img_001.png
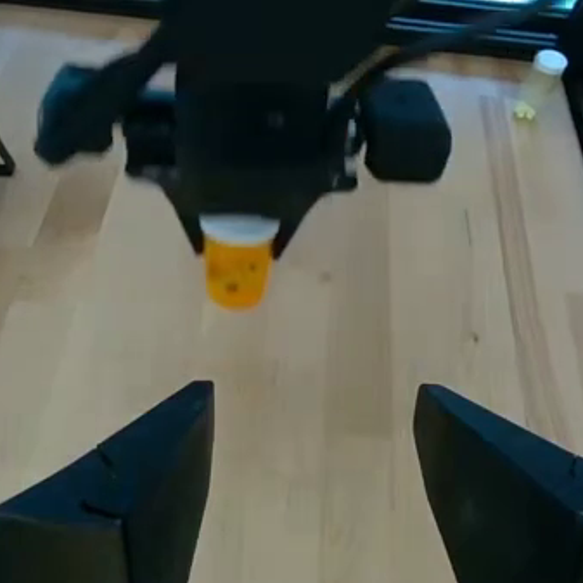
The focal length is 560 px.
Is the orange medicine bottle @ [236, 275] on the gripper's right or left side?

Left.

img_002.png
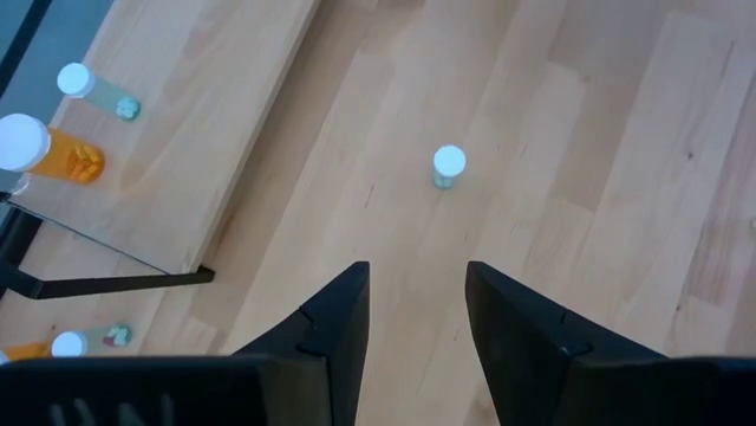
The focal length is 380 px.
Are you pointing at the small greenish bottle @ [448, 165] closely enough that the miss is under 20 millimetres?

Nope.

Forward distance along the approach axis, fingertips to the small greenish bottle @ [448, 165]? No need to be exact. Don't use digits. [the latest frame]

Two hundred twenty millimetres.

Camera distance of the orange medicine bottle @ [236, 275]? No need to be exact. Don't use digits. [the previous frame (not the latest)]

Three hundred seventeen millimetres.

